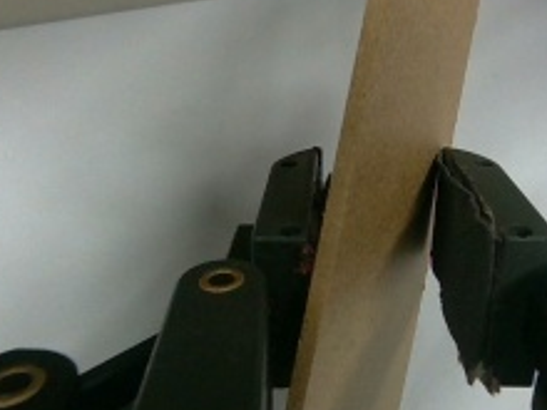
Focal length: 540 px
### Tell me how far into the scene pixel (185, 152) sits, measured from the camera. Tell me briefly.
Roughly 16.6cm from the viewpoint.

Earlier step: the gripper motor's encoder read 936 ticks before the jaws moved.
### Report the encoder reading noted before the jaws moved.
936 ticks

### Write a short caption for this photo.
Gripper around a brown board

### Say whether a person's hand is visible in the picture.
No

### Could you figure out which of pixel (41, 28) and the brown strip at (389, 130) is farther away? Tell me briefly.
Pixel (41, 28) is more distant.

### Tell me how far it is between the brown strip at (389, 130) and pixel (80, 93). Tell me briefly.
Straight line: 12.7cm.

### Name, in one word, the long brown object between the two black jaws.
Board

